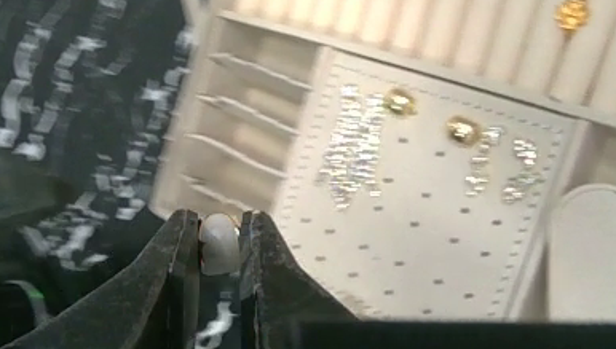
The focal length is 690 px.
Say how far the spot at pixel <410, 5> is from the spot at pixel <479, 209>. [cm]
Approx. 8.7 cm.
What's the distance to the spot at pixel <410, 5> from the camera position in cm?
Approx. 28.0 cm.
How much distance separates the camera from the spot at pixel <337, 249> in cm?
Approx. 28.4 cm.
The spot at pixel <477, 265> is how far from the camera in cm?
Approx. 25.5 cm.
